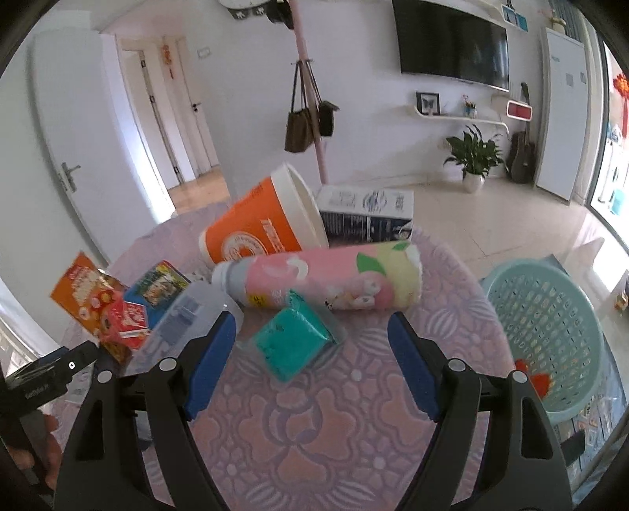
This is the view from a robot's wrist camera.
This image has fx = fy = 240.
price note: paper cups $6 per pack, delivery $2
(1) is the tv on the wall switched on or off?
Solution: looks switched off
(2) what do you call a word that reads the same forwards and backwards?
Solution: it's called a palindrome.
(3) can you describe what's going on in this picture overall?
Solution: a gripper with two dark jaws is reaching over a round table with a patterned pinkish cover, where a cup, some packets and other household items are piled together. behind it is a bright room with white walls, a tv, a potted plant and a doorway on the left.
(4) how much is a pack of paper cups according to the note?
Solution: a pack of paper cups is $6.
(5) From the camera, how far is the orange cup located at [260, 228]?
Solution: 206 mm
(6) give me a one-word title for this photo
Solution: clutter
